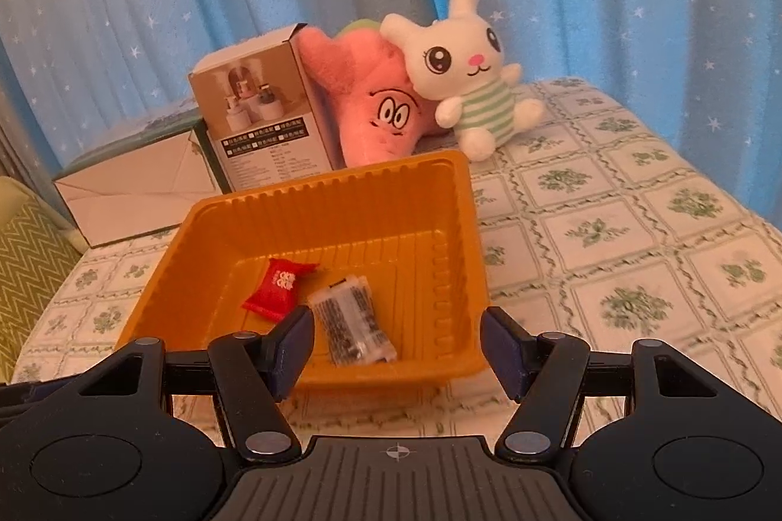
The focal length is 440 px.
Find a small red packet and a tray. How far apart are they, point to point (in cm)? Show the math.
Small red packet: at (272, 300), depth ≈ 35.2 cm
Tray: at (396, 223), depth ≈ 40.1 cm
Gap across the image ≈ 12.1 cm
Depth gap = 40.1 - 35.2 = 4.9 cm
Straight-line distance = √(gap across the image² + depth gap²) = √(12.1² + 4.9²) = 13.1 cm
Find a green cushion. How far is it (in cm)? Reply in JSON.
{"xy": [22, 287], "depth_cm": 85.7}
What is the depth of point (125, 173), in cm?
50.4
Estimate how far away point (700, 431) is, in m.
0.051
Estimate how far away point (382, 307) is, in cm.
34.3
